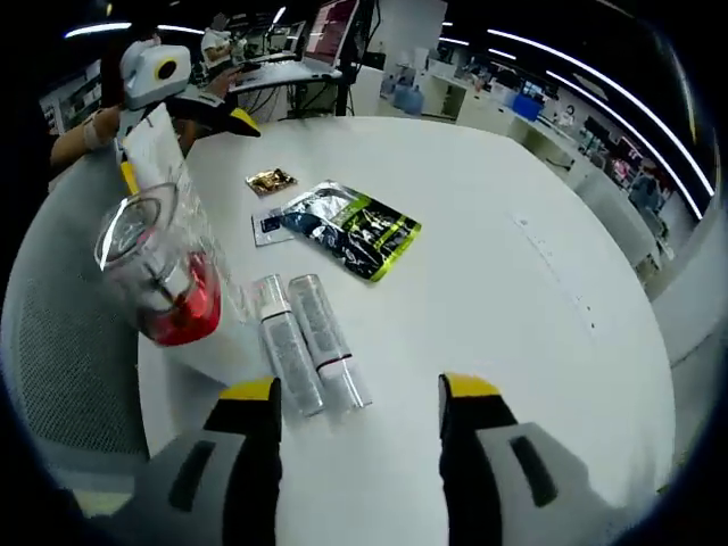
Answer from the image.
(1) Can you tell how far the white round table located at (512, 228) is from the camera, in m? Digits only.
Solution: 0.342
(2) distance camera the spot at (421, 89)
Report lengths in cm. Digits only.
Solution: 257.6
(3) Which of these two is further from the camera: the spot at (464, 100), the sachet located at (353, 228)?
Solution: spot at (464, 100)
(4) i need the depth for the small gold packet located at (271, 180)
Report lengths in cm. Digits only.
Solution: 32.7
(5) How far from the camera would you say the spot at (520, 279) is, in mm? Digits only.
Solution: 276
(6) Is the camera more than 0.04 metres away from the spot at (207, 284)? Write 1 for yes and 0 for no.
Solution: 1
